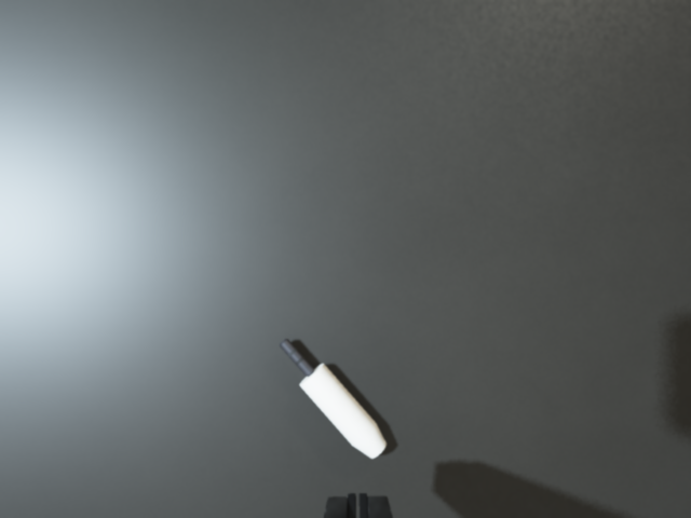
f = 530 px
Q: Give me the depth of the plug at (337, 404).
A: Approximately 16.4 centimeters
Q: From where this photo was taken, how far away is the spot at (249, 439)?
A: Approximately 17.2 centimeters
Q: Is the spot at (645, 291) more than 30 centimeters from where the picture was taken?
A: No
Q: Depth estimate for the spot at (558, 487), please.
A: Approximately 17.6 centimeters
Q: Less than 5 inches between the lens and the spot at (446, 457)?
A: No
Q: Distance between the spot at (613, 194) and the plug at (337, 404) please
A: Approximately 11.8 centimeters
